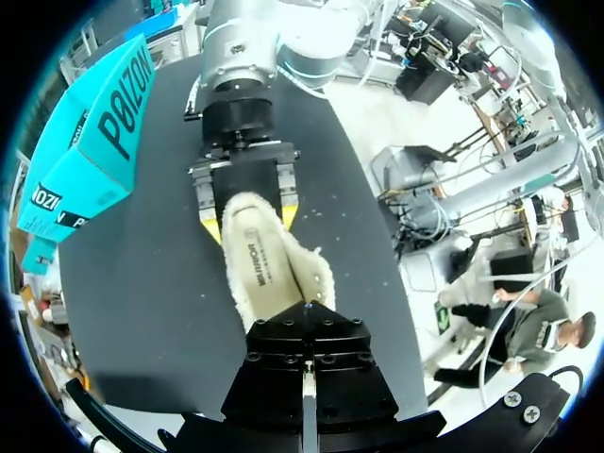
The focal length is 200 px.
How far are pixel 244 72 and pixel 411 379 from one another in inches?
21.66

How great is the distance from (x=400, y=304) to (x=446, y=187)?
1.322 m

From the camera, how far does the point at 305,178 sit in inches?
11.79

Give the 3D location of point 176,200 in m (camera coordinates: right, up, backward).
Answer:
(-0.195, 0.047, -0.246)

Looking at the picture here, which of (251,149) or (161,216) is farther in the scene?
(161,216)

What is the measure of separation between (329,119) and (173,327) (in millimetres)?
442

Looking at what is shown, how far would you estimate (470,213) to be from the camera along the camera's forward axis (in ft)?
2.360

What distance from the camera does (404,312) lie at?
29.4 centimetres

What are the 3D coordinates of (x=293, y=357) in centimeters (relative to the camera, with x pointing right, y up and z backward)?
(-0.6, -4.9, -6.8)

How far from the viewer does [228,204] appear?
0.223m

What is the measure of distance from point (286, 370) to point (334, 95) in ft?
5.802

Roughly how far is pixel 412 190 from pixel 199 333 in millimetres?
994

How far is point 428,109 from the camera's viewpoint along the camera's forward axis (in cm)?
174.6

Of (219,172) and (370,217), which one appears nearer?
(219,172)

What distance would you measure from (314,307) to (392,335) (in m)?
0.260

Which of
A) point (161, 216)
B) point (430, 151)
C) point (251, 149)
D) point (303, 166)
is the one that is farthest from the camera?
point (430, 151)

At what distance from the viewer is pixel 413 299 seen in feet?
3.713

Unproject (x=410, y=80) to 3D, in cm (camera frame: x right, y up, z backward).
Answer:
(101.9, 151.3, -136.3)

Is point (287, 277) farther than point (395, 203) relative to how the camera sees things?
No

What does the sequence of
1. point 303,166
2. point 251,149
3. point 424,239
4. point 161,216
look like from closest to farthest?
point 251,149
point 161,216
point 303,166
point 424,239

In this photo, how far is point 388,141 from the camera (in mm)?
1387

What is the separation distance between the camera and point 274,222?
233 mm

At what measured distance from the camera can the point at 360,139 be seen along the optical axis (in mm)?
1309
